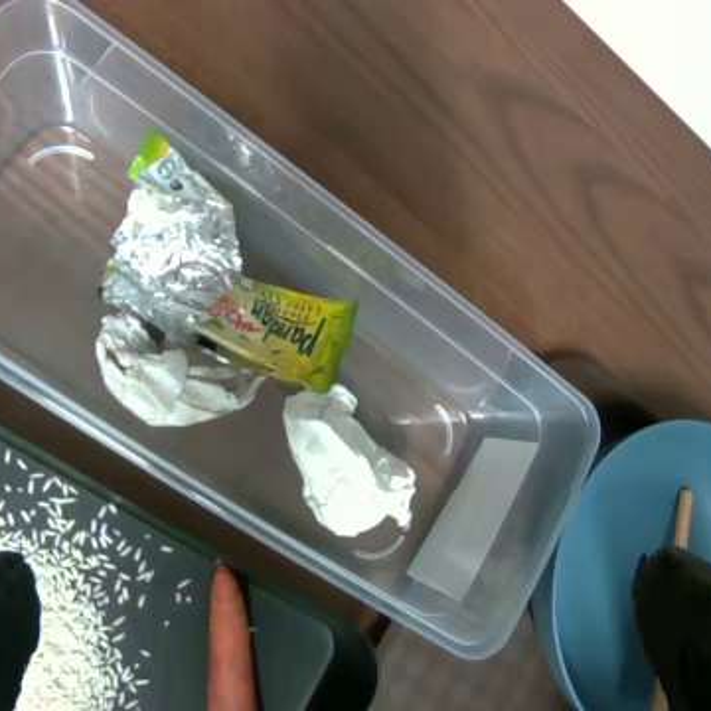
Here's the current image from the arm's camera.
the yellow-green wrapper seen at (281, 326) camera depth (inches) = 13
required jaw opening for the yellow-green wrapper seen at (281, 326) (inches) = 3
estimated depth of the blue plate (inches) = 16
